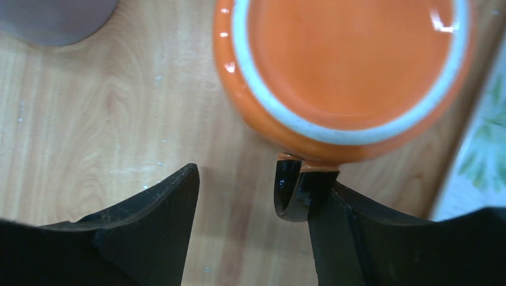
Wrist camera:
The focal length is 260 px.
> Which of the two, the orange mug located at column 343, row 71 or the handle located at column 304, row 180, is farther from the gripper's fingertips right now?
the orange mug
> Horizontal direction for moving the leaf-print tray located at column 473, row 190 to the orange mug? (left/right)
left
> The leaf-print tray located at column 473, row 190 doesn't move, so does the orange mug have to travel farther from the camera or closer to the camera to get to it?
farther
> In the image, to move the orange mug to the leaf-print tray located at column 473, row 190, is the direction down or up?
down
